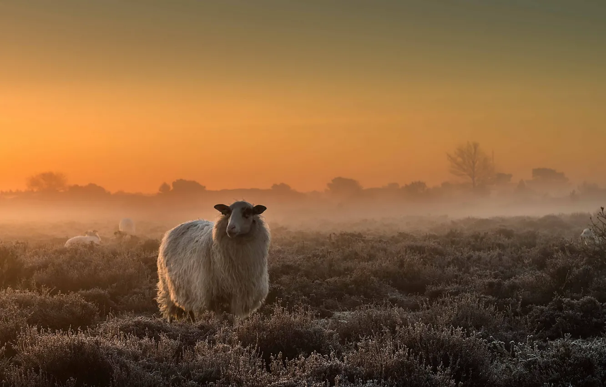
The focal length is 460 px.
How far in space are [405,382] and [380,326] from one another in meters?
2.57

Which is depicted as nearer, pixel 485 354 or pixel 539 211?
pixel 485 354

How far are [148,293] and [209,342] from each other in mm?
5116

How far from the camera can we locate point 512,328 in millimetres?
7480

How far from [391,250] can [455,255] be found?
80.8 inches

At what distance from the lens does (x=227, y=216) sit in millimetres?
8523

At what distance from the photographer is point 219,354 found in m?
4.88

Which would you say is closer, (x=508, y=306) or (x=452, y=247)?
(x=508, y=306)

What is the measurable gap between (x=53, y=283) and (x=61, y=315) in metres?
3.67

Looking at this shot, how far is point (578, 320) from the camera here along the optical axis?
25.6 ft

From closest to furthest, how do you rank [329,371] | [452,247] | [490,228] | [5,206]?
[329,371] → [452,247] → [490,228] → [5,206]

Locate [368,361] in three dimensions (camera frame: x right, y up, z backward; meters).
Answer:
(0.67, -1.70, -4.66)

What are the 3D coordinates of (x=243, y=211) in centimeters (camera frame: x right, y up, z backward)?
(-108, -33, -830)

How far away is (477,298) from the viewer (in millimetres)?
8055

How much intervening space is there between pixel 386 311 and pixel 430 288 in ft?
12.8

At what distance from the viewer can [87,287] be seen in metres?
11.2

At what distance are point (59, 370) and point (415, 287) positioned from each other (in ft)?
29.5

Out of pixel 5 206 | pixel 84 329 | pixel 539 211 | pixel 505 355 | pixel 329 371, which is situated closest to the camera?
pixel 329 371

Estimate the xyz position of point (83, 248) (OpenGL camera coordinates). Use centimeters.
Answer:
(-738, -185, -1554)

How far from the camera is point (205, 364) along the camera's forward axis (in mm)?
4680

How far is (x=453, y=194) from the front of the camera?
7962 centimetres

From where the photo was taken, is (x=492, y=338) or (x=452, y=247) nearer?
(x=492, y=338)

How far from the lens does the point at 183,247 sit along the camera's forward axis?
930cm
